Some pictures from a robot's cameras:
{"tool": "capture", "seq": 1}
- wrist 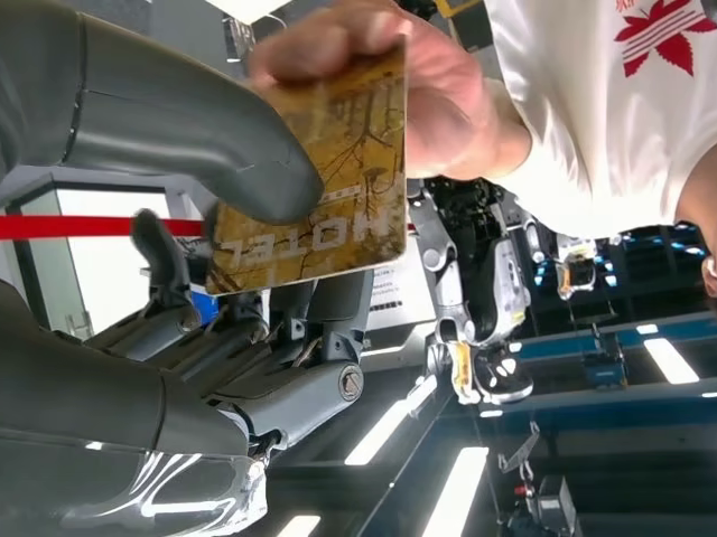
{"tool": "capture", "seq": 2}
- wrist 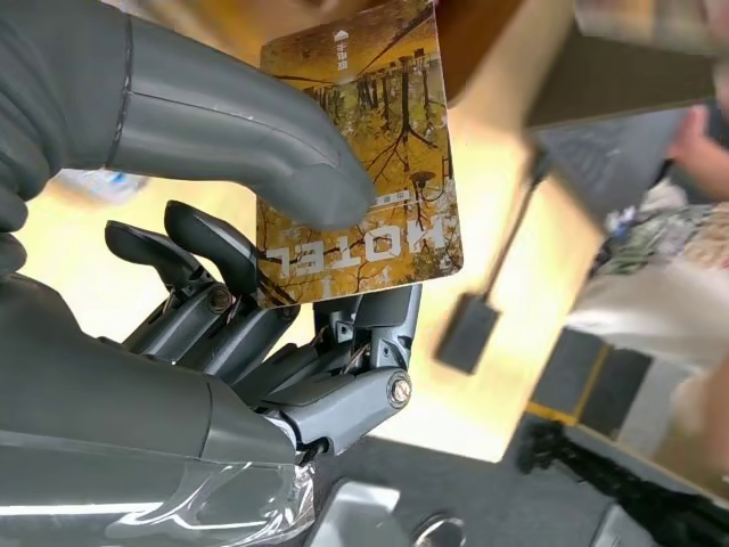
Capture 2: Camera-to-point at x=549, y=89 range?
43 centimetres
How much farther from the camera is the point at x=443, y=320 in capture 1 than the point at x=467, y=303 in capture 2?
134 centimetres
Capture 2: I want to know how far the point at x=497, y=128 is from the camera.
42 centimetres
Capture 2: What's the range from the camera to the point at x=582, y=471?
189 centimetres
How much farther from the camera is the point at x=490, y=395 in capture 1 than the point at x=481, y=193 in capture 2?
152 centimetres
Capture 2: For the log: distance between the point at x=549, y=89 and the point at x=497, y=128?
6 centimetres
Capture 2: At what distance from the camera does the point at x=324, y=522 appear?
144 centimetres
